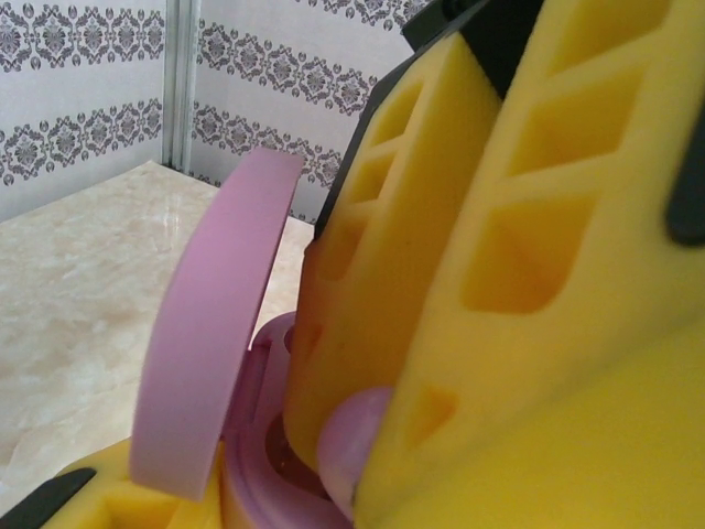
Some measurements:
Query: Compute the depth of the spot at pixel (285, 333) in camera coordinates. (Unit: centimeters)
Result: 9.0 cm
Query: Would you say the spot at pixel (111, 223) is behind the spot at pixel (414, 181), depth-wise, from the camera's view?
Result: yes
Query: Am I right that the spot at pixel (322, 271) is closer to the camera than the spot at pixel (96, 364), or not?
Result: yes
